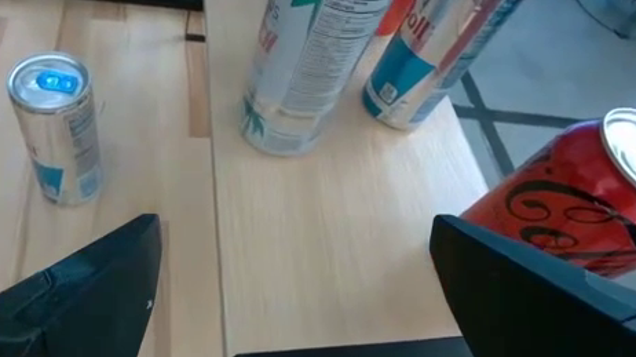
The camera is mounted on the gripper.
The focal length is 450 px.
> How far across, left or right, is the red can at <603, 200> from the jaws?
12.3 centimetres to the right or so.
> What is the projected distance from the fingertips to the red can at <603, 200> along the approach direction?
6.5 centimetres more.
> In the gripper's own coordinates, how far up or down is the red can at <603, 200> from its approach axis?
You'd move 2.1 centimetres down.
